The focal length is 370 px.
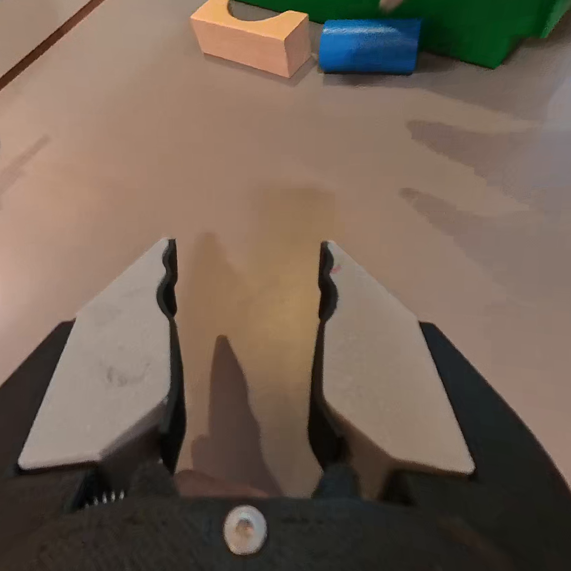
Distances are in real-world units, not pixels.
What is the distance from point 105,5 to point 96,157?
228 mm

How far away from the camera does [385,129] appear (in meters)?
0.23

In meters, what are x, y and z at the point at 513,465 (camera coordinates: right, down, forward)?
(0.038, 0.030, 0.066)

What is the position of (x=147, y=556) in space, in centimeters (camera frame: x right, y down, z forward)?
(-1.8, 3.5, 4.7)

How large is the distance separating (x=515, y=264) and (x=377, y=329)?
4.98 inches

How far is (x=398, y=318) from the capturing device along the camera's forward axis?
0.318ft

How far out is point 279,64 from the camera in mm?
259

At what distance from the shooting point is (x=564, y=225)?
0.19m

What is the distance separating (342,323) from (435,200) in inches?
5.54

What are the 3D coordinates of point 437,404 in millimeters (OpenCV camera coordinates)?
(29, 23, 76)

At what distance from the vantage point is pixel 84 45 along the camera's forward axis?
0.33 meters

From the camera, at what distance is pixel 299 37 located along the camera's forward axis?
251mm

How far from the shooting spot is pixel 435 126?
227 millimetres

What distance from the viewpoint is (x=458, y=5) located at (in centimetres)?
21.8

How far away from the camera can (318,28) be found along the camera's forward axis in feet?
0.94
